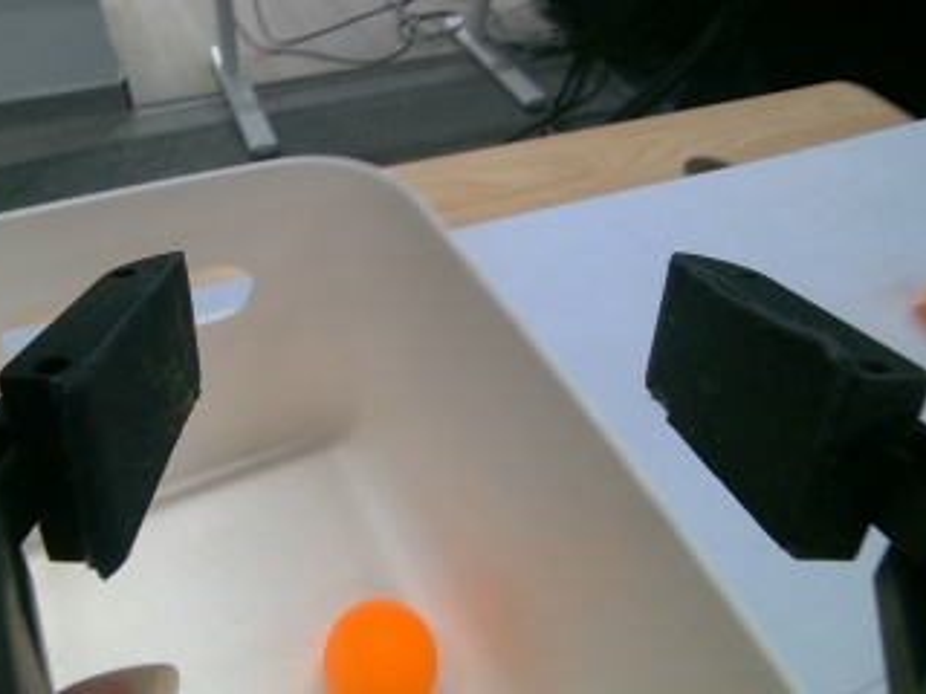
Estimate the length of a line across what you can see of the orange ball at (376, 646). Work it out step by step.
True span ≈ 4.0 cm
Edge pixels: (325, 646), (435, 646)
Span in pixels = 435 - 325 = 110 px
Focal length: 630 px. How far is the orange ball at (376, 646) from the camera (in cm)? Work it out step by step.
Depth = focal length × true span / span in pixels = 630 × 4.0 / 110 = 22.9 cm
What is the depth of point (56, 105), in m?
1.58
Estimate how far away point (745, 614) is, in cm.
11.9
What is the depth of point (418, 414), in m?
0.24
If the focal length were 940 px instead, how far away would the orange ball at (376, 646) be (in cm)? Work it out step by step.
Depth = focal length × true span / span in pixels = 940 × 4.0 / 110 = 34.2 cm
